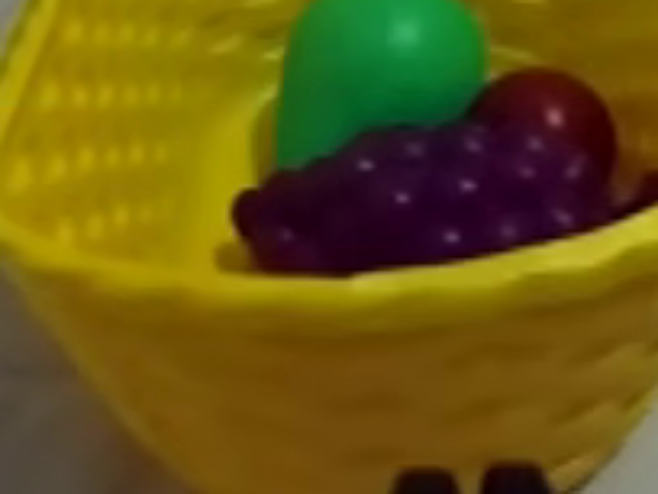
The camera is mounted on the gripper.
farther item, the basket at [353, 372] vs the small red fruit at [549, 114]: The small red fruit
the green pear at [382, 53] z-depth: 380 mm
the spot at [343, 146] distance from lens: 357 mm
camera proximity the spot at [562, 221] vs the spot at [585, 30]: The spot at [562, 221]
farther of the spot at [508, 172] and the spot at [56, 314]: The spot at [508, 172]
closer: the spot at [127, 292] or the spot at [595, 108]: The spot at [127, 292]
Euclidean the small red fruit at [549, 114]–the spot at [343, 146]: 62 mm
